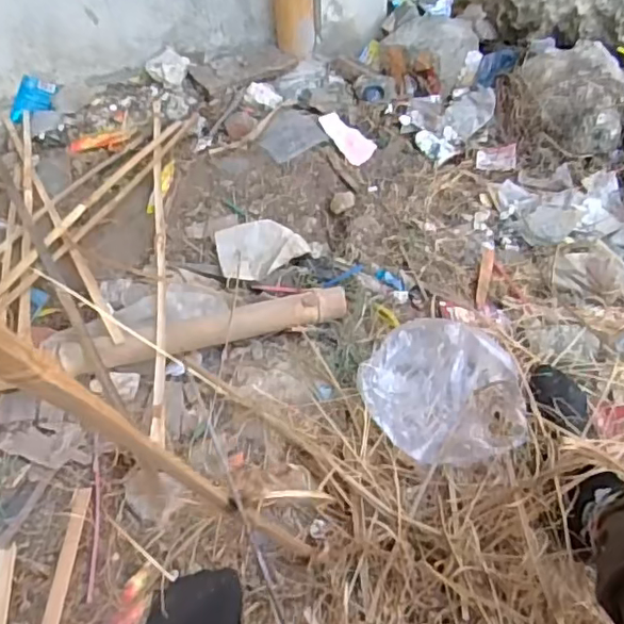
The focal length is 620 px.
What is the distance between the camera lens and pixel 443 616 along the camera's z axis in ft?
2.194

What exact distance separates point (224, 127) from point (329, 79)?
26.7cm

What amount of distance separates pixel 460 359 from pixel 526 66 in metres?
0.658

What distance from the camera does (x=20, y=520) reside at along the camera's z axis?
0.771 metres

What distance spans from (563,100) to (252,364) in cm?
73.7

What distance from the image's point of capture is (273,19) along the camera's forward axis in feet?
4.380

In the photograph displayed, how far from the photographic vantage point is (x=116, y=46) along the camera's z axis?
1.297 m

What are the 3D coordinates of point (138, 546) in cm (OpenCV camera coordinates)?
(-20.5, 27.8, 73.9)

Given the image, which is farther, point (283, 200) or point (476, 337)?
point (283, 200)

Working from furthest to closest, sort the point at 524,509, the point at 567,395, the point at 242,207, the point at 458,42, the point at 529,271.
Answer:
the point at 458,42
the point at 242,207
the point at 529,271
the point at 567,395
the point at 524,509

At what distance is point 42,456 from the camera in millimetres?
823

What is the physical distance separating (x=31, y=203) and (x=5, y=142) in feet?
0.806

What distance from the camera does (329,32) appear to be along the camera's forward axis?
1.356 m

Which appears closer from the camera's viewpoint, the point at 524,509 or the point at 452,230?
the point at 524,509

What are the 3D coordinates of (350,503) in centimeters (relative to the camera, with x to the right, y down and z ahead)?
(4.8, 23.2, 75.0)

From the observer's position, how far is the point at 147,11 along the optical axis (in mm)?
1269

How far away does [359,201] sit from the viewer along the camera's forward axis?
1.109m

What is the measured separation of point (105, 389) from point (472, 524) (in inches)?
19.69

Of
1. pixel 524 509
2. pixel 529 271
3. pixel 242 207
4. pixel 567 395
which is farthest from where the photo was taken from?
pixel 242 207

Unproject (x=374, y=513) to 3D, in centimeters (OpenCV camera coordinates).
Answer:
(7.5, 24.1, 73.6)

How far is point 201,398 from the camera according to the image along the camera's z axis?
0.875 m

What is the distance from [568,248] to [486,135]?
0.987 ft

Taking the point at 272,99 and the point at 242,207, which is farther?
the point at 272,99
